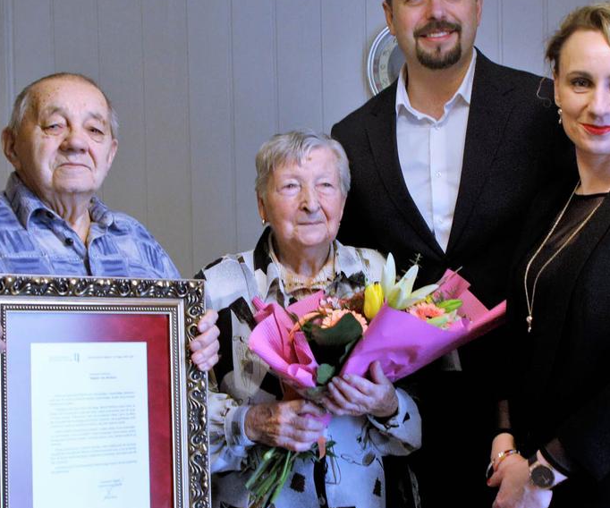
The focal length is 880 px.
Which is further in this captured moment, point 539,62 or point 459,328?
point 539,62

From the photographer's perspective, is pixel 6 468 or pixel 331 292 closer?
pixel 6 468

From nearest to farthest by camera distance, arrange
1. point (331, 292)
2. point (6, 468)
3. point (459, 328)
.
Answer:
point (6, 468)
point (459, 328)
point (331, 292)

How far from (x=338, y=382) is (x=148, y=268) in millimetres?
457

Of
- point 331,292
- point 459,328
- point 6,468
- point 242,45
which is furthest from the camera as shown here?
point 242,45

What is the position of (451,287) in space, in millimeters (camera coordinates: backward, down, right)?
(-1987, 76, 332)

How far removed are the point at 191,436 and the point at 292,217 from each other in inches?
26.1

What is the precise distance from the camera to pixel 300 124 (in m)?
4.52

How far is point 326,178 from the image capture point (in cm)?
214

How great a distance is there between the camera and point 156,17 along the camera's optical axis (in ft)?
14.5

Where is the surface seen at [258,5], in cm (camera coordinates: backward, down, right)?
(-444, -124, -23)

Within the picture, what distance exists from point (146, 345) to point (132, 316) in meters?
0.06

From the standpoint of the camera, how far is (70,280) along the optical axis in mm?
1522

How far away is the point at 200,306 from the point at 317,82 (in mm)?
2989

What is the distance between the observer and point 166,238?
4.44m

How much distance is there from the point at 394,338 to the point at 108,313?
55 cm

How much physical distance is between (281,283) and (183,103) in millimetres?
2506

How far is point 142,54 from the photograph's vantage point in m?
4.40

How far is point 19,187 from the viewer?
5.70ft

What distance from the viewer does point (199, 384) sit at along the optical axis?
1.65m

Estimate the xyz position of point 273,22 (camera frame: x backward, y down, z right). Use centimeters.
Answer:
(-444, -116, -16)

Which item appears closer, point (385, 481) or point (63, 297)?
point (63, 297)

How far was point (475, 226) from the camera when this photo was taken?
233 cm
